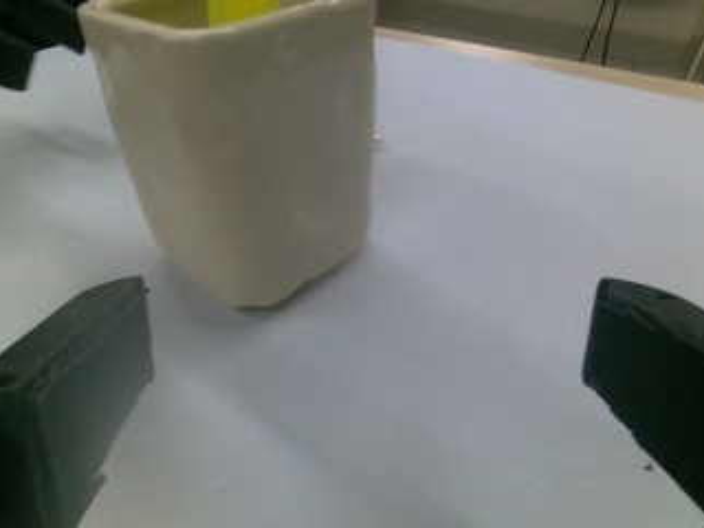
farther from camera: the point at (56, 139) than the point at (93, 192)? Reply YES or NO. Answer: YES
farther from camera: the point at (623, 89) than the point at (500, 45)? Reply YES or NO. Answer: NO
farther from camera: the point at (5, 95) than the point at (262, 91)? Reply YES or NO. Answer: YES
